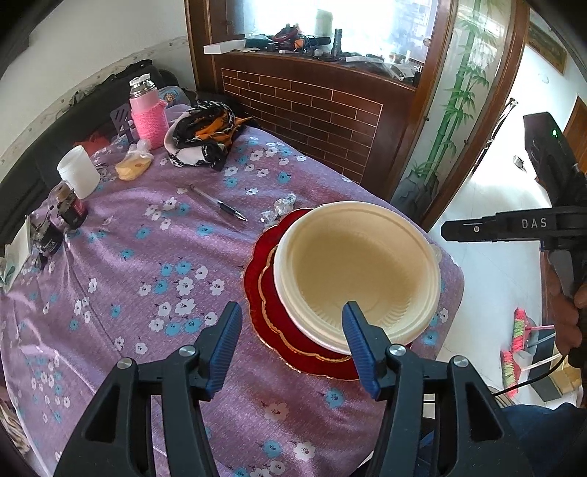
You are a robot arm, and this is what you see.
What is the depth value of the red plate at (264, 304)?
23.0 centimeters
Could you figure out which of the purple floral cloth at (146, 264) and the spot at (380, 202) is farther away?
the spot at (380, 202)
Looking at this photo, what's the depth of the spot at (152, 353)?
21.6 centimeters
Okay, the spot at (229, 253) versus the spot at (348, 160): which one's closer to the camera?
the spot at (229, 253)
